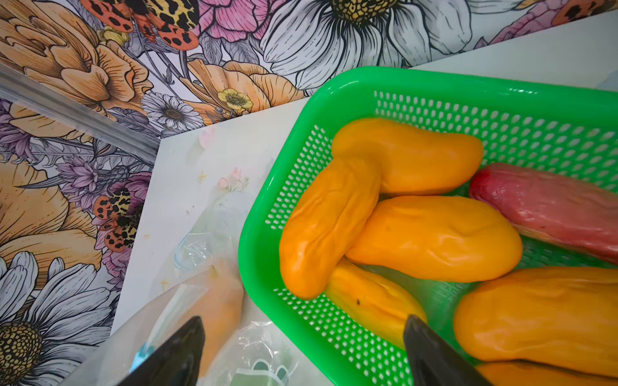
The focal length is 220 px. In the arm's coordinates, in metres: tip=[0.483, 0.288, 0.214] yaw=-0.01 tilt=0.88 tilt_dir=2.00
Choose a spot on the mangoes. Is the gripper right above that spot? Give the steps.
Mangoes: at (435, 237)
Spot straight below the gripper: (369, 298)
Gap right in the picture ≈ 0.063 m
Gap up in the picture ≈ 0.051 m
Picture right, in the arm's axes = (cos(yaw), sin(yaw)) = (cos(-0.01), sin(-0.01)) = (1.000, -0.010)
Picture up, in the arm's axes = (-sin(yaw), cos(yaw)) = (0.010, 1.000)
Move = gap right * picture right + gap up * picture up = 0.063 * (1.000, -0.010) + 0.051 * (0.010, 1.000) = (0.064, 0.050) m
Goal = tip + move = (0.483, 0.288) + (0.064, 0.050) = (0.547, 0.338) m
Length of the move = sqrt(0.064^2 + 0.050^2) = 0.081 m
Lined up (within 0.02 m)? 0.081 >= 0.02, so no
